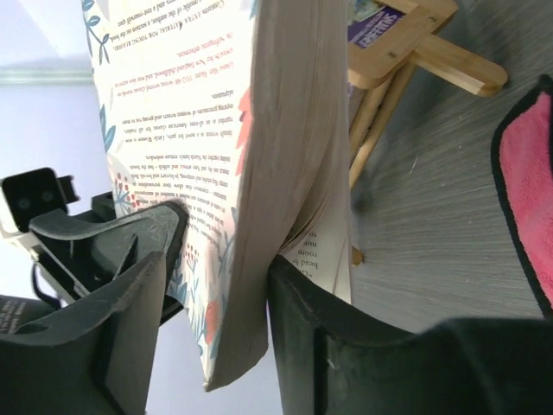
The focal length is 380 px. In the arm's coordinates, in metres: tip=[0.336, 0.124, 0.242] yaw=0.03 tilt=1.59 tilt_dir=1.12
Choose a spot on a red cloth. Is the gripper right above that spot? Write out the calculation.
Red cloth: at (543, 199)
Going straight down, the gripper lands at: (325, 261)
Error right in the image: about -0.005 m (measured parallel to the ground, though from here the point appears right of the landing spot)
Error up in the image: about 0.103 m
Image right, in the arm's axes = (cos(yaw), sin(yaw)) = (cos(0.03), sin(0.03)) = (1.000, 0.030)
Image up, in the arm's axes = (-sin(yaw), cos(yaw)) = (-0.030, 1.000)
Move = error right * image right + error up * image up = -0.005 * (1.000, 0.030) + 0.103 * (-0.030, 1.000) = (-0.008, 0.103) m
New position = tip + move = (0.336, 0.124) + (-0.008, 0.103) = (0.328, 0.227) m
Distance to move = sqrt((-0.008)^2 + 0.103^2) = 0.103 m
Lined up (within 0.02 m)? 0.103 >= 0.02, so no
